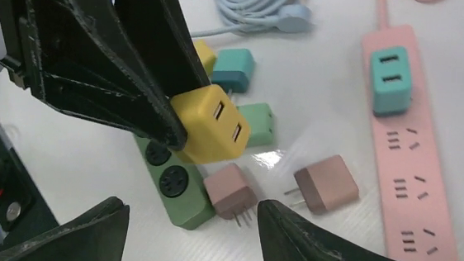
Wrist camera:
In a mirrored copy of this image, which would be further left, the pink plastic power strip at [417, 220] or the teal cube plug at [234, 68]?
Answer: the pink plastic power strip
If the box drawn around the teal cube plug is expanded until it covers the pink plastic power strip too, which vertical edge of the box stays where it was, the left or right one?
Answer: left
Which of the pink plastic power strip or the teal cube plug sits with a smaller gap to the image's lower border?
Answer: the pink plastic power strip
Counting pixel rows from the top of the image, which of the pink plastic power strip or the teal cube plug has the lower row index?
Answer: the teal cube plug
